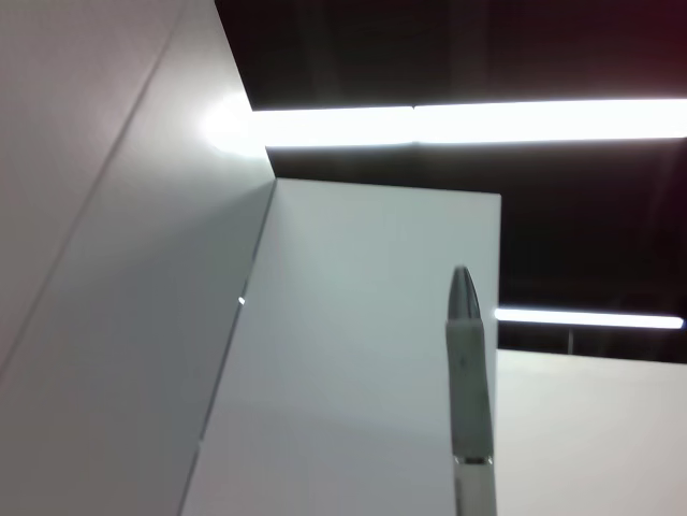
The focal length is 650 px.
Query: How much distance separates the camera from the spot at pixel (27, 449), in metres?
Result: Around 0.581 metres
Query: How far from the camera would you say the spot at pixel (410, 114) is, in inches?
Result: Around 122.2 inches
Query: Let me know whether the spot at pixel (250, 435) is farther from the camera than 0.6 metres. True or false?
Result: True
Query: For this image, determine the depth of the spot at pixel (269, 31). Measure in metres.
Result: Around 3.427 metres
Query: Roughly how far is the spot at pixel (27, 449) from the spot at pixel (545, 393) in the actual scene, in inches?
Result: Around 115.2 inches
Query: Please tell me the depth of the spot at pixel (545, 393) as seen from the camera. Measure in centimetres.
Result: Around 317.0 centimetres
